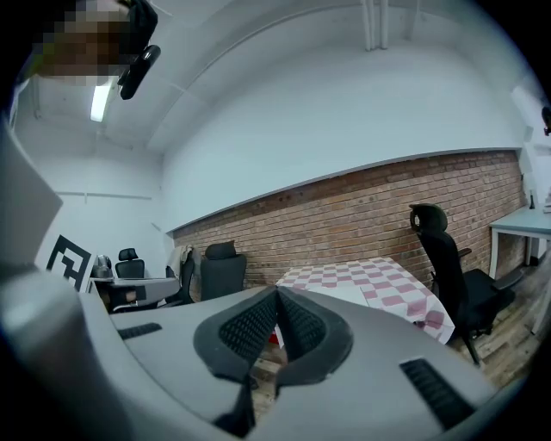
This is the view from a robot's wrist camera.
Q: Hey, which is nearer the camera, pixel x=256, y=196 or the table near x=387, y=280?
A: table near x=387, y=280
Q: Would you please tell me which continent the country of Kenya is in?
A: Kenya is in Africa.
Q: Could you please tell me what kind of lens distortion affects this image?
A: Wide-angle fisheye distortion
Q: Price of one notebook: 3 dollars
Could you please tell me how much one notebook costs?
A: One notebook costs 3 dollars.
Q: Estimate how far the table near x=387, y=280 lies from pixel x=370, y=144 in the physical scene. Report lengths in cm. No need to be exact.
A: 88
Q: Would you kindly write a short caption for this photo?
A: A fisheye view from a gripper shows a room with office chairs, a checkered tablecloth and a brick wall.
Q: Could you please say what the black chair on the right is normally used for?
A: Sitting at a desk
